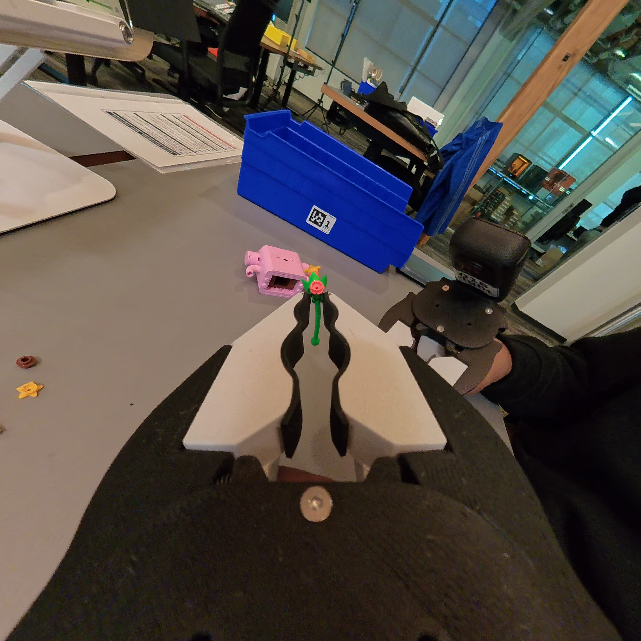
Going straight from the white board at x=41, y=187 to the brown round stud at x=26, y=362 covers 7.6 inches.
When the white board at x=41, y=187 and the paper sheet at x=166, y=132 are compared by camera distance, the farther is the paper sheet.
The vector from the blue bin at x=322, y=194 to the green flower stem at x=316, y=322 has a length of 11.2 inches.
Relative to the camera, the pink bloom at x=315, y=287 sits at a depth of 5.5 inches.
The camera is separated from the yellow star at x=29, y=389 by 6.0 inches.
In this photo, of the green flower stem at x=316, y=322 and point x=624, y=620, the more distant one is point x=624, y=620.
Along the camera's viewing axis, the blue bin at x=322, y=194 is 15.1 inches out.
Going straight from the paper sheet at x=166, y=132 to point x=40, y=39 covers 12.8 inches.
